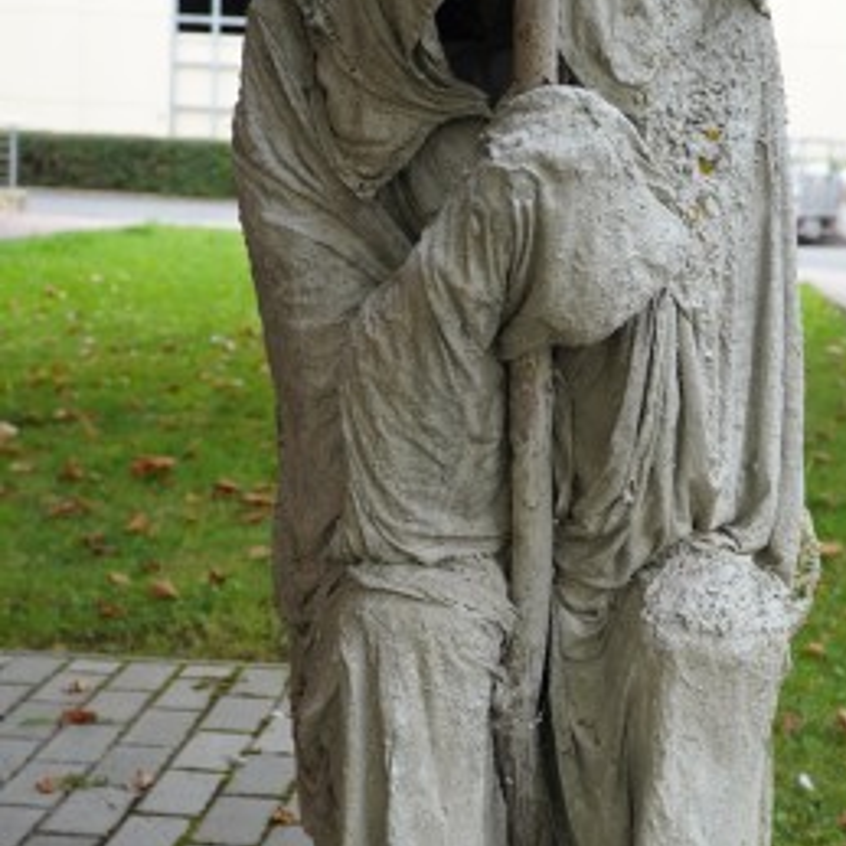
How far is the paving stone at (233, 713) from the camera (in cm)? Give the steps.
Opposite edges: (202, 727), (273, 704)
Real size ≈ 21.3 cm
Size in the image = √((273 − 202)² + (727 − 704)²) = 75 px
Focal length ≈ 2050 px
Distance from the camera = focal length × real size / size in the image = 2050 × 21.3 / 75 = 582.2 cm
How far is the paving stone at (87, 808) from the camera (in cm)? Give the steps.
Opposite edges: (43, 827), (132, 795)
Real size ≈ 23.4 cm
Size in the image = √((132 − 43)² + (827 − 795)²) = 95 px
Distance from the camera = focal length × real size / size in the image = 2050 × 23.4 / 95 = 504.9 cm
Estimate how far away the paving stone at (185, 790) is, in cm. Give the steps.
Opposite edges: (138, 809), (222, 777)
Real size ≈ 22.7 cm
Size in the image = √((222 − 138)² + (809 − 777)²) = 90 px
Distance from the camera = focal length × real size / size in the image = 2050 × 22.7 / 90 = 517.1 cm
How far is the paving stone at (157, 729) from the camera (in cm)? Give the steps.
Opposite edges: (127, 740), (196, 715)
Real size ≈ 20.5 cm
Size in the image = √((196 − 127)² + (740 − 715)²) = 73 px
Distance from the camera = focal length × real size / size in the image = 2050 × 20.5 / 73 = 575.7 cm
